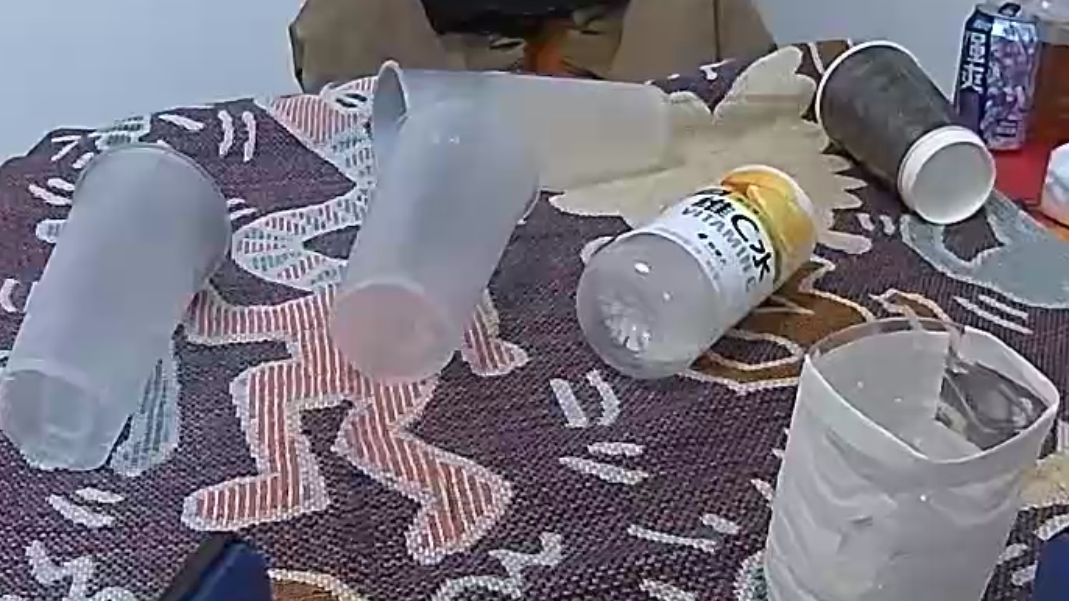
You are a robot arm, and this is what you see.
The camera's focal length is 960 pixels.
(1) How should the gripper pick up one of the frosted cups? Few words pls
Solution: Gently around the middle, light squeeze
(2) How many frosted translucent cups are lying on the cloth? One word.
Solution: Three
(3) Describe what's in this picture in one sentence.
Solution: Frosted plastic cups, a dark paper cup and a clear bottle lie on their sides on a patterned cloth, with a white bin-like container at the front right and a can and other items at the back right.
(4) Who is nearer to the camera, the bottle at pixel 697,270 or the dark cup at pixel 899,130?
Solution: The bottle is closer.
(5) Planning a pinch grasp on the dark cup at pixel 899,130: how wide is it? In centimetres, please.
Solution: 7.2 cm
